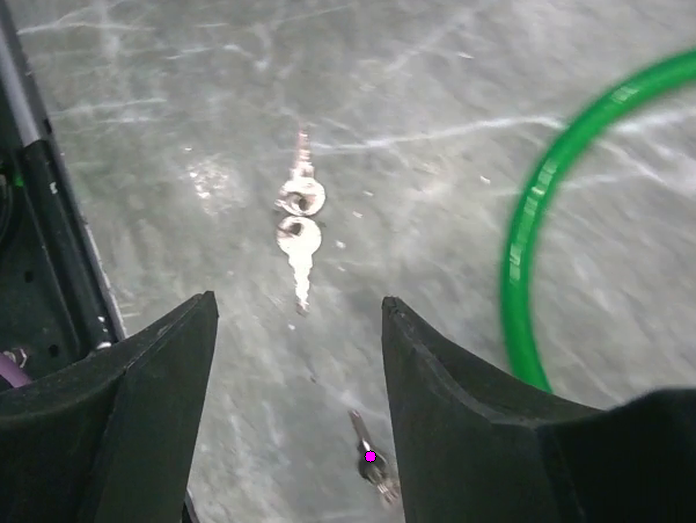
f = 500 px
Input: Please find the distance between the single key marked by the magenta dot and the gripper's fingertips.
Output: 110 mm
